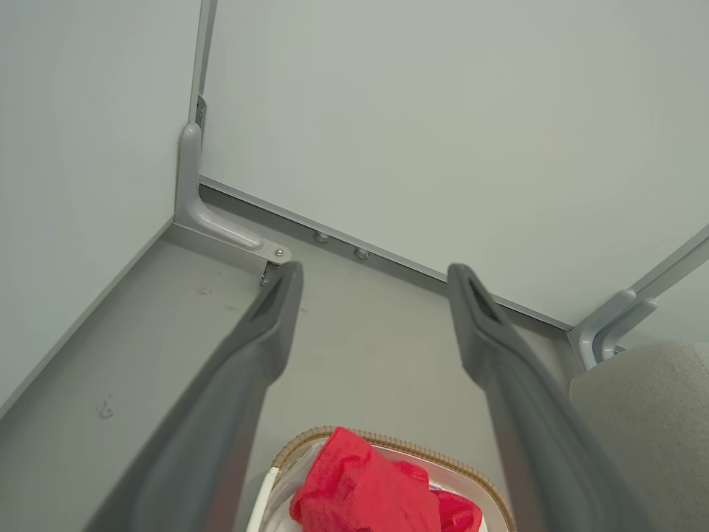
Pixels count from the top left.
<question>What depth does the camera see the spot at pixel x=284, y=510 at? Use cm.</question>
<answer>36</answer>
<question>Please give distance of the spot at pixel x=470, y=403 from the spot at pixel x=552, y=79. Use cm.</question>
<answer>58</answer>
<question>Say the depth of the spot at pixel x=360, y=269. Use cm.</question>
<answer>84</answer>
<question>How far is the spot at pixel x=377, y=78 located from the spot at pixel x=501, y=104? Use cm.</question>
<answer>20</answer>
